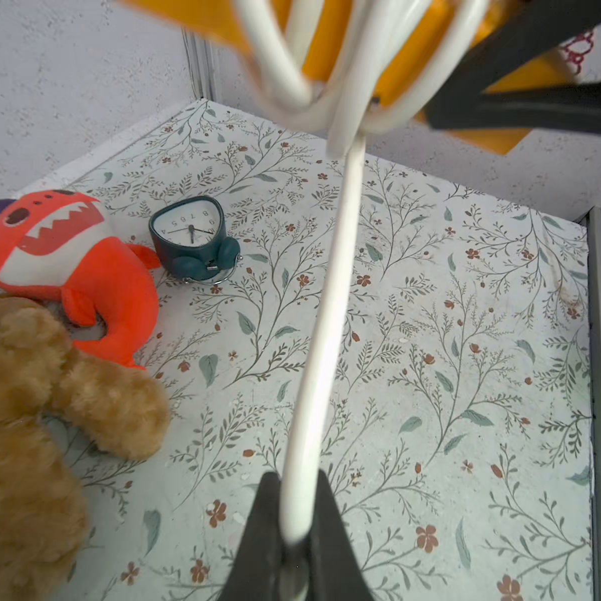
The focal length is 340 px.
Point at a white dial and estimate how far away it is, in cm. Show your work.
Pixel: (186, 224)
Opposite edges: (161, 236), (219, 215)
Span in the image = √((219 − 161)² + (236 − 215)²) = 62 px
Actual span ≈ 6.9 cm
Depth = focal length × actual span ÷ span in the image = 340 × 6.9 ÷ 62 = 37.8 cm
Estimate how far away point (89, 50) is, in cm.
49.0
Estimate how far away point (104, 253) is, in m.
0.329
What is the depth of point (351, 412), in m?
0.324
